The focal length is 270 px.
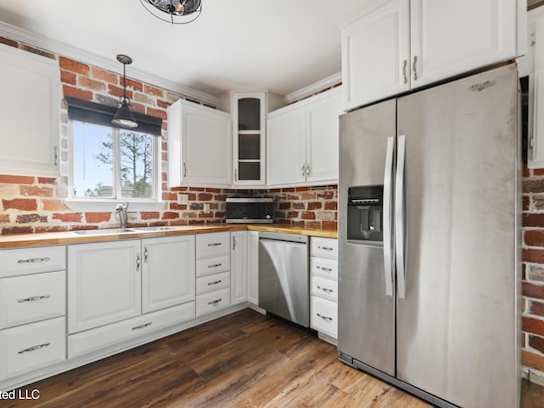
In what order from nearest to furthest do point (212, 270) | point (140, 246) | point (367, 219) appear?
point (367, 219)
point (140, 246)
point (212, 270)

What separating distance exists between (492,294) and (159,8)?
2213 mm

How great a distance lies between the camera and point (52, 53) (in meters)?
2.18

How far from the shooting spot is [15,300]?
1.63m

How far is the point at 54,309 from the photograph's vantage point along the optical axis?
69.3 inches

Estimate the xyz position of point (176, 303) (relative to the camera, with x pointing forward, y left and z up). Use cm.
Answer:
(235, 83, -86)

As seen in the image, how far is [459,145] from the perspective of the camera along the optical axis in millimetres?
1378

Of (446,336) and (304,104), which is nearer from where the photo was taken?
(446,336)

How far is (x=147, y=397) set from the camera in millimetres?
1588

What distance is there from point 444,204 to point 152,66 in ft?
8.63

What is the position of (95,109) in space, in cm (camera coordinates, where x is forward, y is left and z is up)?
(239, 156, 83)

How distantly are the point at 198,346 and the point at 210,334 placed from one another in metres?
0.20

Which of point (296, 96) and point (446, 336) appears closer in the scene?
point (446, 336)

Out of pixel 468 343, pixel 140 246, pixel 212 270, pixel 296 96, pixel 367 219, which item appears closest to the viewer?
pixel 468 343

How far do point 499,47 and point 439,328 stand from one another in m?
1.42

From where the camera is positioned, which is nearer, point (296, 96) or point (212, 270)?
point (212, 270)

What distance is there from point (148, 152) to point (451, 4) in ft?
8.76

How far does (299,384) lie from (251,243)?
1393 mm

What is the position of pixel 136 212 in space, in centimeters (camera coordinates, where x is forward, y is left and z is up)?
(266, 133, -8)

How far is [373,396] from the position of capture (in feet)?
5.22

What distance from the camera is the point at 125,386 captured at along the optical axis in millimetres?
1685

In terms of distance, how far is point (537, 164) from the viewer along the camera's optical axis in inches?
58.7

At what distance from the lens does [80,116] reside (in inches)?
90.9
